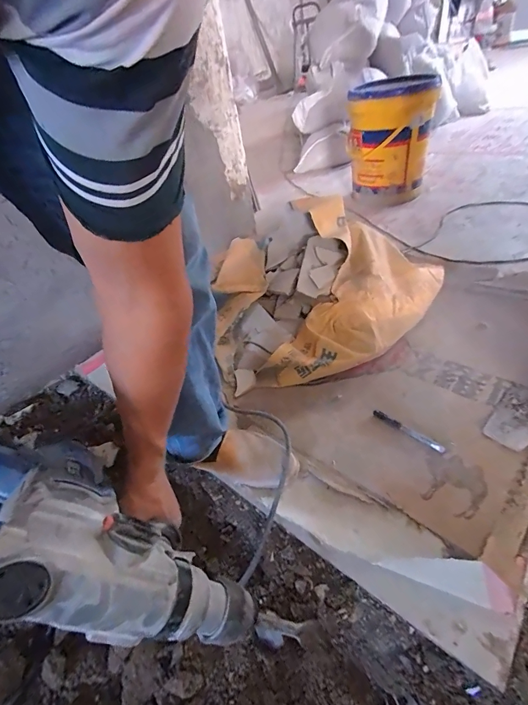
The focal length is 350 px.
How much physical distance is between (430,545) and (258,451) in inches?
10.67

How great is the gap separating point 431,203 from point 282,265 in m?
1.089

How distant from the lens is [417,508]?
1.655 feet

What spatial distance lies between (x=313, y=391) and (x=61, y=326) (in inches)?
24.07

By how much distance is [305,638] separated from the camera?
429 millimetres

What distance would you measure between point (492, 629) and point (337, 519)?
20.2 centimetres

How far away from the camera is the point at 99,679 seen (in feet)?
1.385

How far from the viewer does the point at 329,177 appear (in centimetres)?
179.1

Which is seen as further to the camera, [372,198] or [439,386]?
[372,198]

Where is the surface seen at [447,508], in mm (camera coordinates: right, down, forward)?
(263, 223, 505)

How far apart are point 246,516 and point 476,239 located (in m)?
1.184

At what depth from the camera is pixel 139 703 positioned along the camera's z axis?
405 millimetres

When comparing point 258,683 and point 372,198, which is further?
point 372,198

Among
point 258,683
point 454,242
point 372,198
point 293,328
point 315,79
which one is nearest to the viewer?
point 258,683

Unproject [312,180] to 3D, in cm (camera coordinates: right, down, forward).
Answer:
(25.0, -87.9, 180.4)

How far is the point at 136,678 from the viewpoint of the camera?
418mm

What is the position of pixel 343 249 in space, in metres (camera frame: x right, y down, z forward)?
(0.181, -0.234, 0.798)

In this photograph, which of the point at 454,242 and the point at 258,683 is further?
the point at 454,242

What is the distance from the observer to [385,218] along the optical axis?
4.041ft

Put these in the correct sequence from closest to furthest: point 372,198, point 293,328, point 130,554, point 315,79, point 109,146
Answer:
point 109,146
point 130,554
point 293,328
point 372,198
point 315,79

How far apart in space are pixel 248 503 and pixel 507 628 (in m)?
0.349

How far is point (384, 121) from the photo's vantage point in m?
1.256

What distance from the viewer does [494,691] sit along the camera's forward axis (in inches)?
14.51
